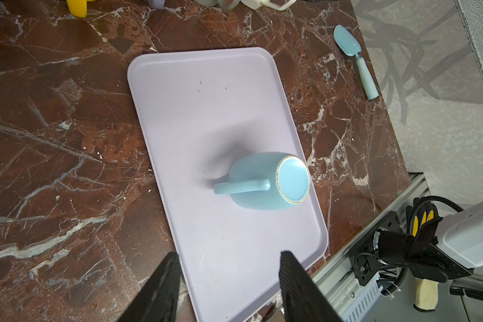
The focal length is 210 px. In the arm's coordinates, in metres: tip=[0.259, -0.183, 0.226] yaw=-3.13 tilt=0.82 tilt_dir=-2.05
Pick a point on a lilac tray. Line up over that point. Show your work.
Lilac tray: at (213, 111)
Going straight down, the gripper lands at: (153, 221)
Gap right in the picture ≈ 0.081 m
Gap up in the picture ≈ 0.157 m
Picture right, in the arm's axes = (cos(yaw), sin(yaw)) = (cos(-3.13), sin(-3.13)) = (-1.000, -0.012)
Picture up, in the arm's axes = (-sin(yaw), cos(yaw)) = (0.012, -1.000)
Move = gap right × picture right + gap up × picture up = 0.081 × (-1.000, -0.012) + 0.157 × (0.012, -1.000) = (-0.079, -0.158) m
Target = tip + move = (0.259, -0.183) + (-0.079, -0.158) = (0.180, -0.341) m
Length of the move = √((-0.079)² + (-0.158)²) = 0.177 m
Lined up before the move (within 0.02 m)? 0.177 ≥ 0.02, so no
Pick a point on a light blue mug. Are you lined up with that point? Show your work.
Light blue mug: at (267, 183)
Going straight down, the gripper lands at: (153, 221)
Gap right in the picture ≈ 0.116 m
Gap up in the picture ≈ 0.043 m
Picture right, in the arm's axes = (cos(yaw), sin(yaw)) = (cos(-3.13), sin(-3.13)) = (-1.000, -0.012)
Picture up, in the arm's axes = (-sin(yaw), cos(yaw)) = (0.012, -1.000)
Move = gap right × picture right + gap up × picture up = 0.116 × (-1.000, -0.012) + 0.043 × (0.012, -1.000) = (-0.115, -0.044) m
Target = tip + move = (0.259, -0.183) + (-0.115, -0.044) = (0.144, -0.227) m
Length of the move = √((-0.115)² + (-0.044)²) = 0.123 m
Lined up (within 0.02 m)? 0.123 ≥ 0.02, so no
